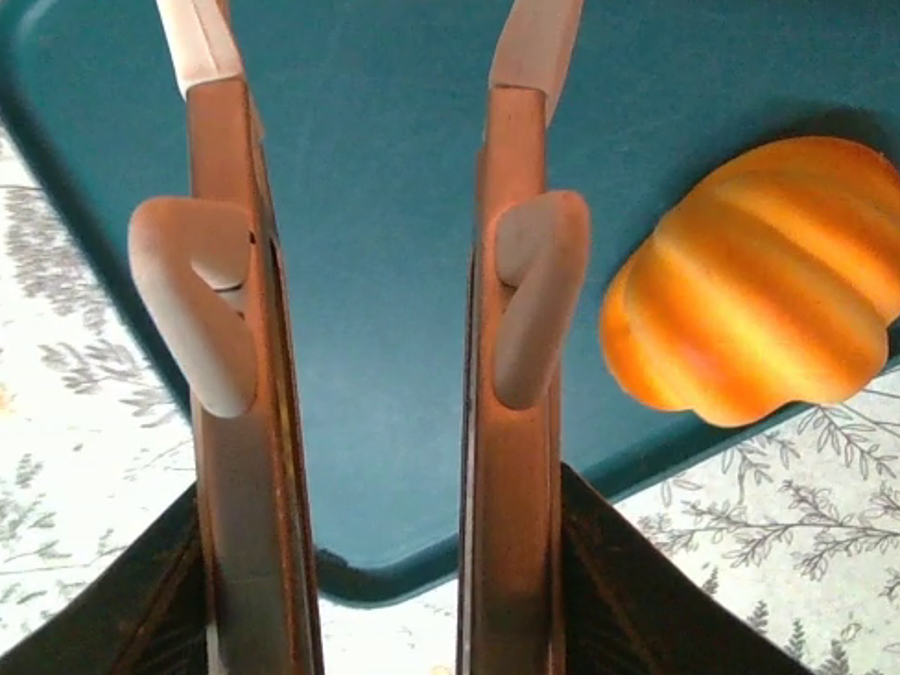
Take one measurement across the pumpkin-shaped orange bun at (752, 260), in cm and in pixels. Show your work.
True size ≈ 7.0 cm
Edge pixels: (730, 161), (786, 405)
Size in pixels = √((786 − 730)² + (405 − 161)²) = 250 px
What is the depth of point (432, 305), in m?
0.249
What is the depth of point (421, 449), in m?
0.258
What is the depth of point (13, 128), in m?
0.275
